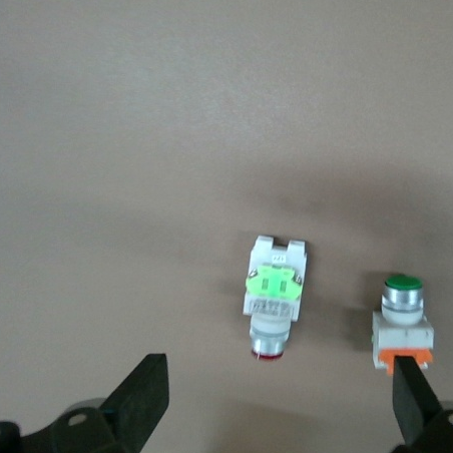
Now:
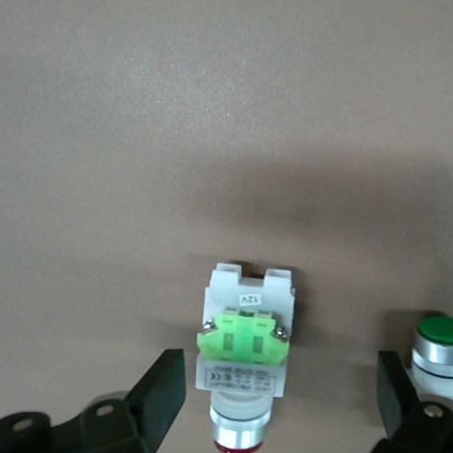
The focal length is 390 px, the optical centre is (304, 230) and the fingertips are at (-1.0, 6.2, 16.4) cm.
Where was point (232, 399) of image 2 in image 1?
[265, 321]
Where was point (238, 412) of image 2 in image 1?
[268, 330]
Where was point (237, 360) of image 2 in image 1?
[270, 296]
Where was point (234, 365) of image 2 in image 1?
[267, 298]
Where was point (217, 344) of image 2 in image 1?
[258, 285]
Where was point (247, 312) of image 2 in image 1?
[276, 266]
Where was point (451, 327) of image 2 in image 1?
[406, 280]
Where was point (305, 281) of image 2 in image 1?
[313, 249]
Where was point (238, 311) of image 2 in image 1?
[271, 265]
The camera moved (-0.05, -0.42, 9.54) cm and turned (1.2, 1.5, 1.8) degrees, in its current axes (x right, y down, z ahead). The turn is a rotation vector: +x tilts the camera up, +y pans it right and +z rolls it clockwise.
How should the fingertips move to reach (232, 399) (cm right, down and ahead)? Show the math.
Same point in image 1: (265, 321)
Lens distortion: small
With the camera's turn undone = (265, 321) rotated by (-1.2, -1.5, -1.8) degrees = (257, 331)
Disparity in y = 331 - 399 = -68 px
Pixels from centre = 331 - 230 = 101 px
Depth = (focal length * move down - pixels from centre * move ahead) / disparity = (390 * (-0.42) - 101 * 9.54) / (-68) = (-163.8 - 963.54) / (-68) = -1127.34 / (-68) = 16.6 cm
Right of the camera = (x - centre x) * depth / focal length = (232 - 304) * 16.6 / 390 = -3.1 cm
Down from the camera = (y - centre y) * depth / focal length = (399 - 230) * 16.6 / 390 = 7.2 cm
From the fingertips = (right, down, depth) - fingertips = (-3.1, 7.2, 16.6) - (-1.0, 6.2, 16.4) = (-2.1, 1.0, 0.2) cm
Between the fingers? maybe
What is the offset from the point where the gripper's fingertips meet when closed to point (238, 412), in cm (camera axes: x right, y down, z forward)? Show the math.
Same point in image 1: (268, 330)
Lens distortion: small
With the camera's turn undone = (268, 330) rotated by (-1.2, -1.5, -1.8) degrees = (261, 340)
Disparity in y = 340 - 412 = -72 px
Pixels from centre = 340 - 230 = 110 px
Depth = (focal length * move down - pixels from centre * move ahead) / disparity = (390 * (-0.42) - 110 * 9.54) / (-72) = (-163.8 - 1049.4) / (-72) = -1213.2 / (-72) = 16.9 cm
Right of the camera = (x - centre x) * depth / focal length = (238 - 304) * 16.9 / 390 = -2.9 cm
Down from the camera = (y - centre y) * depth / focal length = (412 - 230) * 16.9 / 390 = 7.9 cm
From the fingertips = (right, down, depth) - fingertips = (-2.9, 7.9, 16.9) - (-1.0, 6.2, 16.4) = (-1.9, 1.7, 0.5) cm
Between the fingers? maybe
